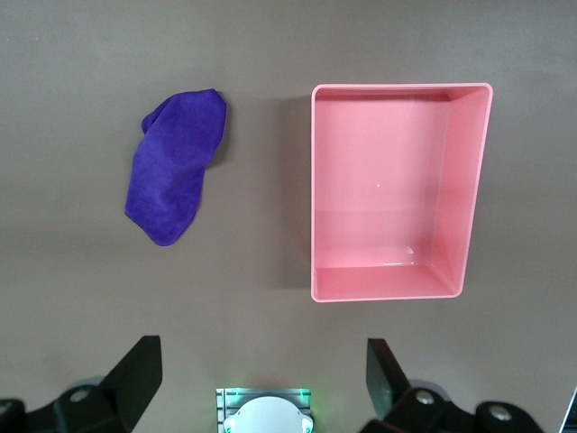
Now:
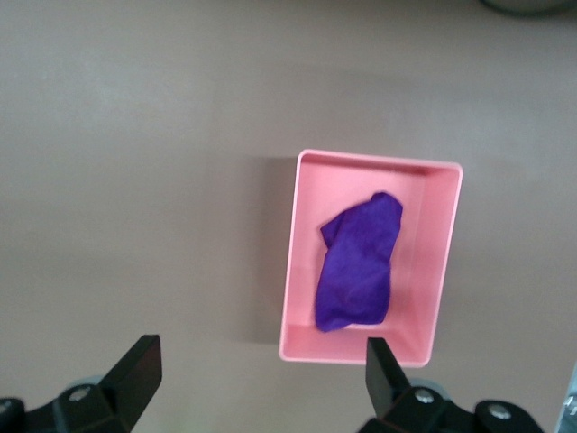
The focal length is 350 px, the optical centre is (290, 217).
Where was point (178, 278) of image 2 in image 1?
[204, 233]
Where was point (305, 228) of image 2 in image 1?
[326, 170]
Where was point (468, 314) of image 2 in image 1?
[500, 243]
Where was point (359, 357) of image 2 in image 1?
[389, 295]
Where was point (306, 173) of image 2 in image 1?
[321, 111]
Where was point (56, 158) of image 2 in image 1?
[66, 124]
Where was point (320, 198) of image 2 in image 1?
[339, 137]
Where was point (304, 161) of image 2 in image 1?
[318, 98]
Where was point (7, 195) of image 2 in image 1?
[27, 167]
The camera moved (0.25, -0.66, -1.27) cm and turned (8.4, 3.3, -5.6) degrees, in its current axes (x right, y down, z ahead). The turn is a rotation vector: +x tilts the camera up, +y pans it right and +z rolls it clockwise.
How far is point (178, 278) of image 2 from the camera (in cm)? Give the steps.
In image 1: (204, 233)
Lens distortion: small
Corrected for the turn = (204, 233) rotated by (-8.4, -3.3, 5.6) degrees = (177, 276)
Parallax in y = 276 − 278 = -2 px, too small to triangulate
Estimated depth ≈ 60.6 cm
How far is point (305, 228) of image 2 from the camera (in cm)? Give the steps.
In image 1: (326, 170)
Lens distortion: small
Corrected for the turn = (326, 170) rotated by (-8.4, -3.3, 5.6) degrees = (307, 224)
Parallax in y = 224 − 228 = -4 px, too small to triangulate
Estimated depth ≈ 60.2 cm
